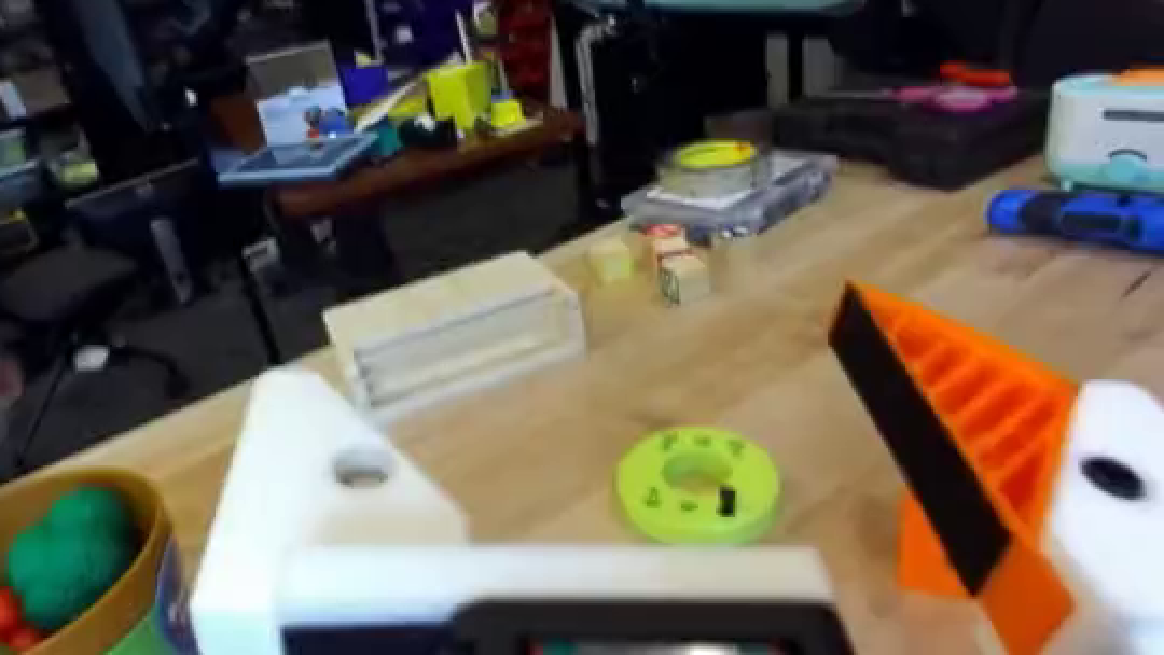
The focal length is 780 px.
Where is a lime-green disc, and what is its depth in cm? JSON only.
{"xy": [697, 472], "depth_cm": 46.3}
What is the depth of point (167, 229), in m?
3.084
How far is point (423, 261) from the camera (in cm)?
313.3
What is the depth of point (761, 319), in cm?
61.2
